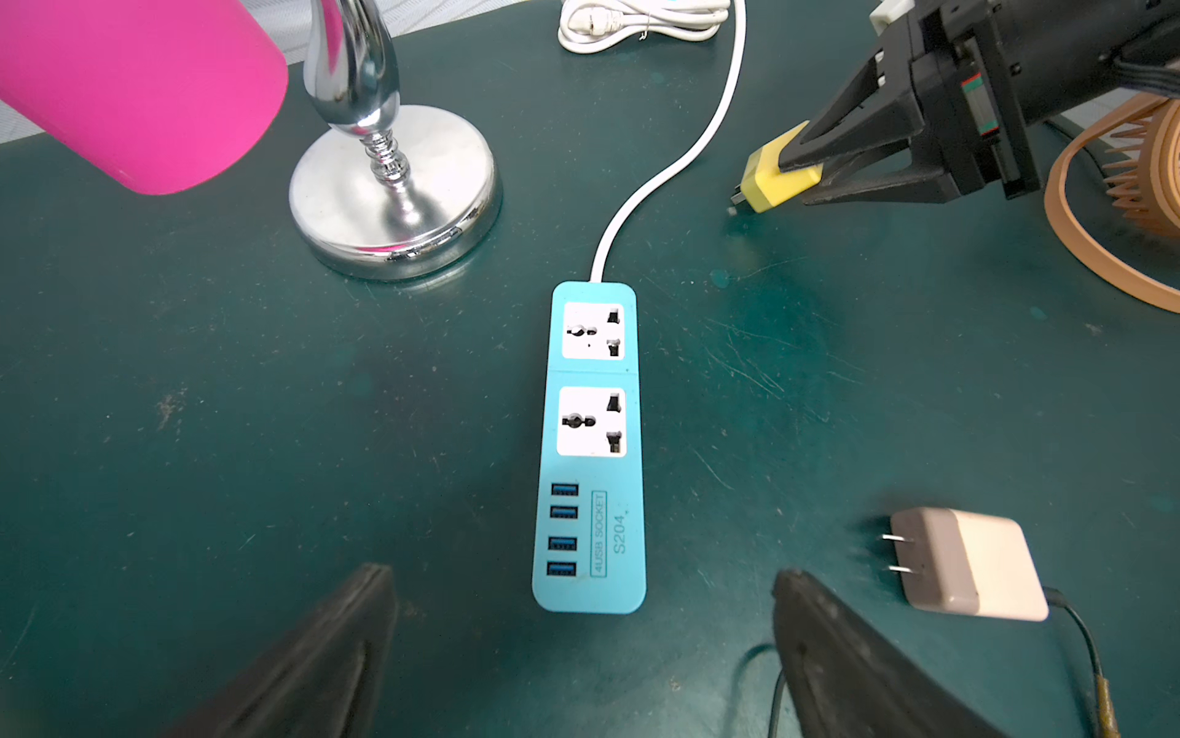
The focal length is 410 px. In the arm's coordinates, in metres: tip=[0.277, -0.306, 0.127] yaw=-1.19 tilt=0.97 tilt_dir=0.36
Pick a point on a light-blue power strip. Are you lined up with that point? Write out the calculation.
Light-blue power strip: at (590, 446)
Spot straight below the gripper: (581, 597)
Error right in the picture ~ 0.004 m
Error up in the picture ~ 0.060 m
Picture right, in the arm's axes = (cos(yaw), sin(yaw)) = (cos(-1.19), sin(-1.19)) = (0.372, -0.928)
Picture up, in the arm's axes = (-sin(yaw), cos(yaw)) = (0.928, 0.372)
Move = error right * picture right + error up * picture up = 0.004 * (0.372, -0.928) + 0.060 * (0.928, 0.372) = (0.057, 0.019) m
Target = tip + move = (0.277, -0.306) + (0.057, 0.019) = (0.334, -0.287) m
Distance to move = sqrt(0.057**2 + 0.019**2) = 0.060 m
Lined up (within 0.02 m)? 0.060 >= 0.02, so no
